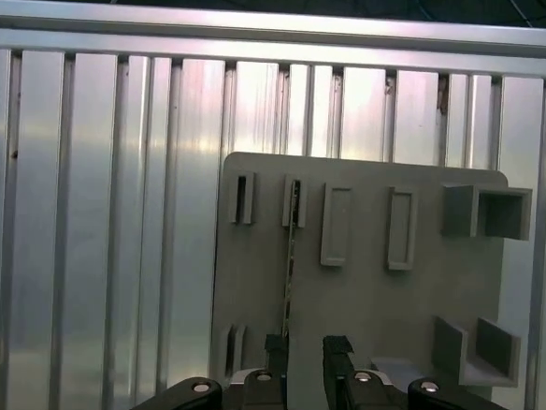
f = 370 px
What's the depth to the slotted block located at (300, 209)? Use a full sentence.

In this image, the depth of the slotted block located at (300, 209) is roughly 246 mm.

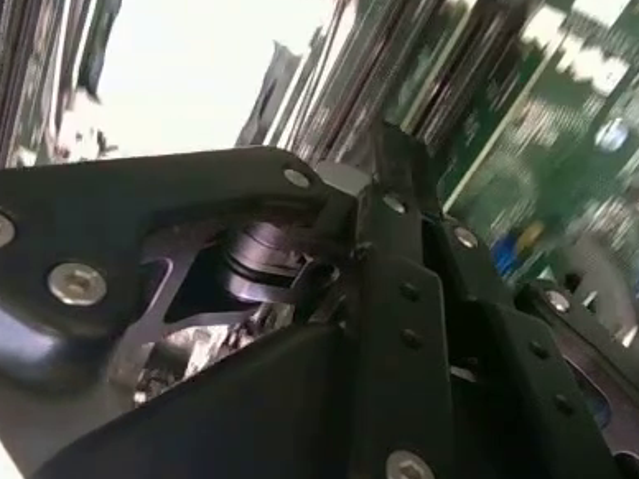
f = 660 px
What's the depth to the socket located at (206, 33)? Use a full sentence.

In this image, the depth of the socket located at (206, 33) is roughly 176 mm.

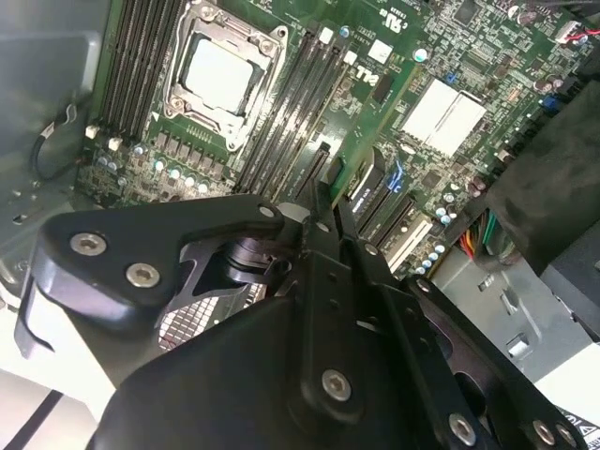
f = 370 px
What's the depth to pixel (444, 277)? Use a full sentence.

In this image, the depth of pixel (444, 277) is roughly 318 mm.

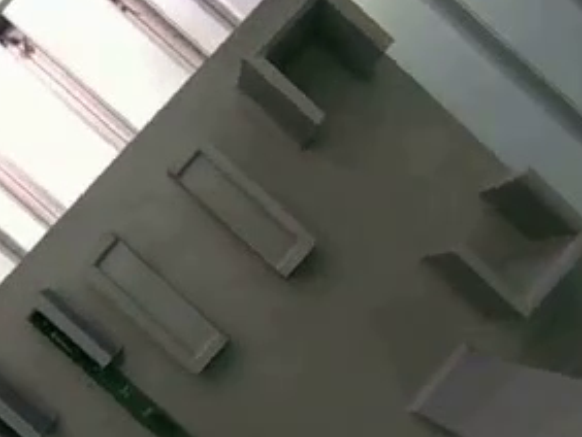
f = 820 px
What's the depth to pixel (114, 310)? Use a full sentence.

In this image, the depth of pixel (114, 310) is roughly 291 mm.

